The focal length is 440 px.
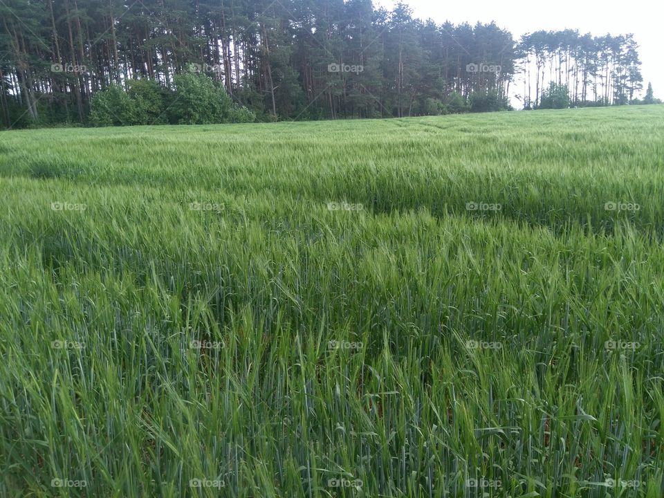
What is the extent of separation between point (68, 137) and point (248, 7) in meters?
35.0

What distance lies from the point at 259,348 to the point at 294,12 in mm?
49625

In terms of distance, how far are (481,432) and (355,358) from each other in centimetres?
41

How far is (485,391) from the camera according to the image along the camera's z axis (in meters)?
0.99

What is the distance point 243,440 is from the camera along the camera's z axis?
3.06 ft

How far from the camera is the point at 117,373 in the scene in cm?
123

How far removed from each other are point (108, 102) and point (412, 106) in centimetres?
2996

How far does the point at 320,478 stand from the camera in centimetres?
87

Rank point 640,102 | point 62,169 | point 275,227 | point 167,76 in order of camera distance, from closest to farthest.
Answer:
point 275,227 < point 62,169 < point 167,76 < point 640,102

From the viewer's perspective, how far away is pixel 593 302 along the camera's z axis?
60.1 inches

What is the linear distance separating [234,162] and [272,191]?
1.67 metres

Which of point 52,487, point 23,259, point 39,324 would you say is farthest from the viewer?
point 23,259

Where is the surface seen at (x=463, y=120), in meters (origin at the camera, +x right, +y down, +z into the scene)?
(5.91, -5.82, 19.81)

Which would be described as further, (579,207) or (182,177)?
(182,177)

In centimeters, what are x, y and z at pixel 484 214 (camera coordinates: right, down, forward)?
(112, -26, 322)

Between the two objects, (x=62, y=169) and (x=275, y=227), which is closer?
(x=275, y=227)

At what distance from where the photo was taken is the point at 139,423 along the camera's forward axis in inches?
40.6

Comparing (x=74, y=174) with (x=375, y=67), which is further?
(x=375, y=67)

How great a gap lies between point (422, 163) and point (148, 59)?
43.2 meters

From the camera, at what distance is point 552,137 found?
771cm

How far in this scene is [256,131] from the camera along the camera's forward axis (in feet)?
56.1

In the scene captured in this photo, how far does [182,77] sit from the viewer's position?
34.3 m

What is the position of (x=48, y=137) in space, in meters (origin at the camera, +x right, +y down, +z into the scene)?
(-8.44, -3.31, 13.09)
